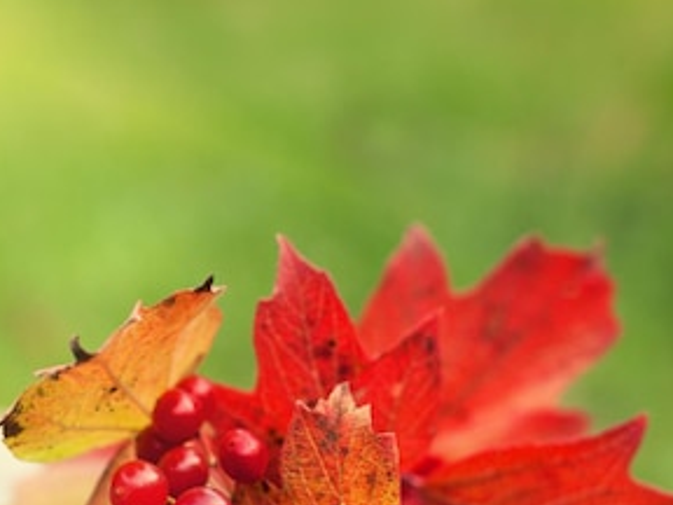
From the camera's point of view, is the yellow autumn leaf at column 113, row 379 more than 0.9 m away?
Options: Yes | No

No

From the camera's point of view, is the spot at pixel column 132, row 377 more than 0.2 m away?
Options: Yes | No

Yes

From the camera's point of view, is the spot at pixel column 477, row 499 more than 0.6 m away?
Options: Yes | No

No

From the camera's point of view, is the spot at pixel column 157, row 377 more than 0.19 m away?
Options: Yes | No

Yes

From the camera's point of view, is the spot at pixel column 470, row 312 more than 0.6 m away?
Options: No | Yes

No

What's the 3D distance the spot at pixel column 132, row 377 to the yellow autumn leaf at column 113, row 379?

0.3 cm

